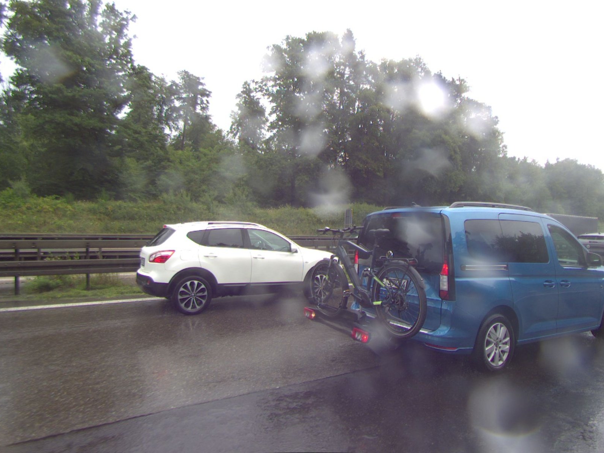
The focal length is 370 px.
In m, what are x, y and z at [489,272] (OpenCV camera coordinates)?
(2.04, 0.48, 3.97)

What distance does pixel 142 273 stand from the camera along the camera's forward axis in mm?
6194

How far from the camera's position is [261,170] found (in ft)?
174

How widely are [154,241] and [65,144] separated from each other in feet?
137

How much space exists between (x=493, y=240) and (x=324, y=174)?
153 ft

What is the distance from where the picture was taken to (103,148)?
126 feet

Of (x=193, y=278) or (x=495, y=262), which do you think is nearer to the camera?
(x=495, y=262)

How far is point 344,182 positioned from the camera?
174ft

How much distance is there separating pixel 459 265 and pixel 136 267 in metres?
4.91

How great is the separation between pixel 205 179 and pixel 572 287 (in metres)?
44.8

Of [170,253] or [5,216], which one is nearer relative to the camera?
[170,253]

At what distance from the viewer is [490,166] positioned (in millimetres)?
71431

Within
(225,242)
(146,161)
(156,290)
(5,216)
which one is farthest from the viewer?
(146,161)

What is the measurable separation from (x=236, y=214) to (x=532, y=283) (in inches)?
1411

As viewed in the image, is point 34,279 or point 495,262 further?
point 34,279

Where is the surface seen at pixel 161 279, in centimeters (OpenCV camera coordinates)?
(-234, 86, 628)

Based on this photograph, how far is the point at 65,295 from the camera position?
8.06 m

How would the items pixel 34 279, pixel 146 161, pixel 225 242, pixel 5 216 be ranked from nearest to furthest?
1. pixel 225 242
2. pixel 34 279
3. pixel 5 216
4. pixel 146 161

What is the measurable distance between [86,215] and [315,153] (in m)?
29.0

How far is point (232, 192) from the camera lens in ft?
153

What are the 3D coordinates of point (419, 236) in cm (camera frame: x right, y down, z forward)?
(115, 9, 361)

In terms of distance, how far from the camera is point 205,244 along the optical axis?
266 inches

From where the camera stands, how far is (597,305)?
5.11m
